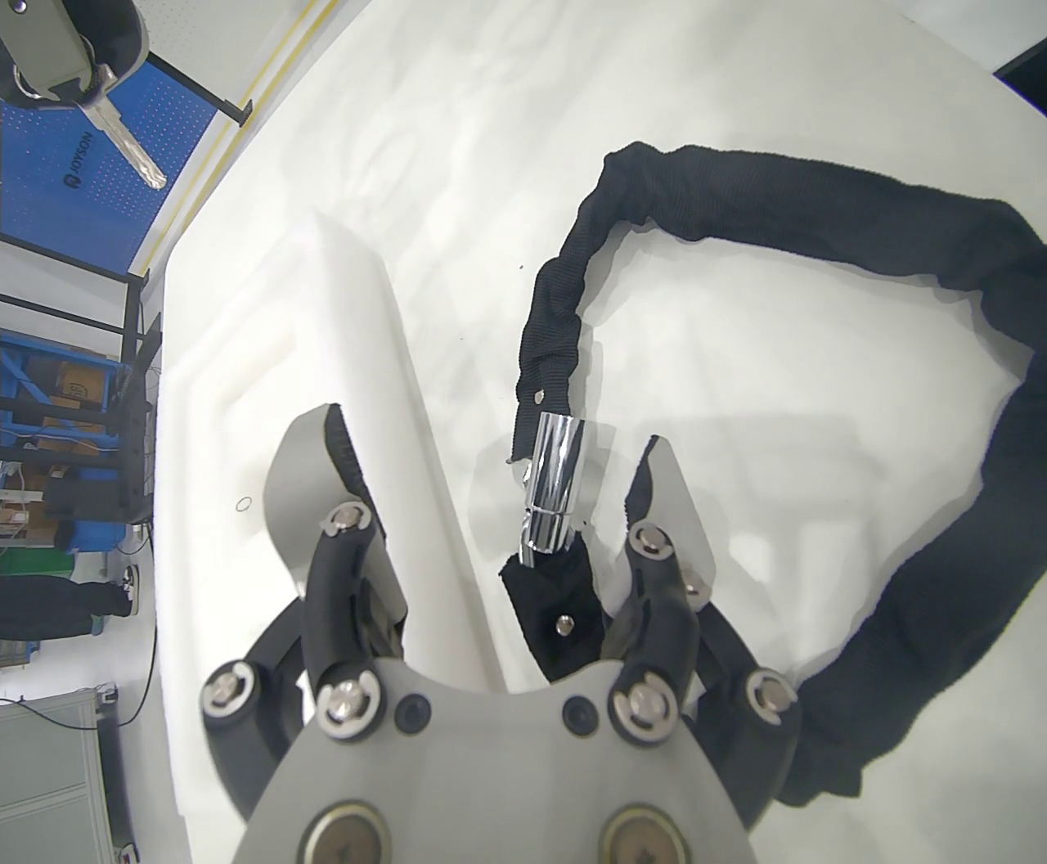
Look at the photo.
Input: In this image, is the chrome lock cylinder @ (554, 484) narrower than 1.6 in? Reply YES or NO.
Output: YES
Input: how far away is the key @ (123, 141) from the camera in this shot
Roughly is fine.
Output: 5 in
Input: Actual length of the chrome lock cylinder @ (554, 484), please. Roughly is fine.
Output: 2 in
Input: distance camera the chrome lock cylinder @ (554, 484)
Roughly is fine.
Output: 5 in
